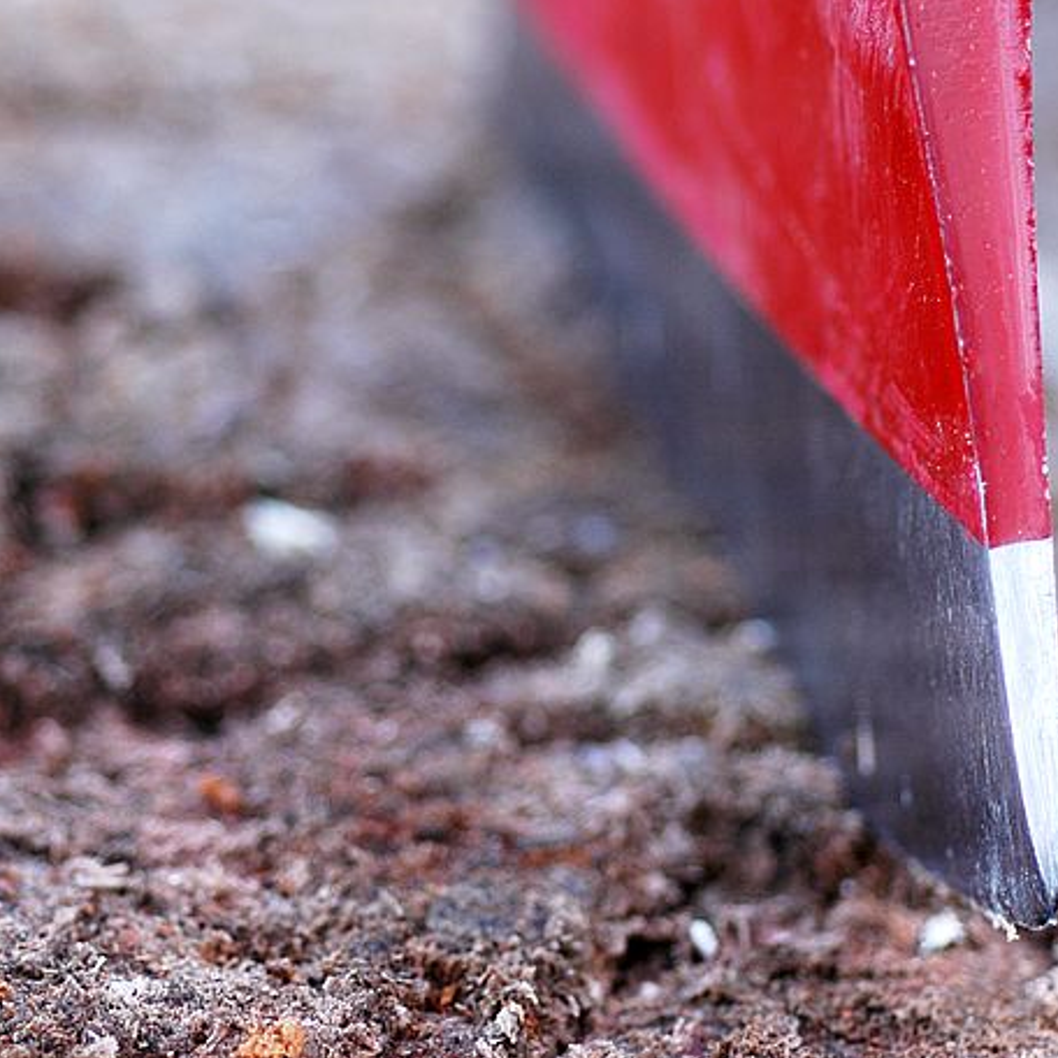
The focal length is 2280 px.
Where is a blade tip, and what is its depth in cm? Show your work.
Pixel: (1033, 715)
Endpoints: (1019, 544), (1047, 924)
Apparent span = sqrt((1047 - 1019)**2 + (924 - 544)**2) = 381 px
Actual span ~ 2.5 cm
Depth = focal length * actual span / apparent span = 2280 * 2.5 / 381 = 15.0 cm
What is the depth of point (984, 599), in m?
0.153
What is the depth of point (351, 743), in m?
0.192
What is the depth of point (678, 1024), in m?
0.166
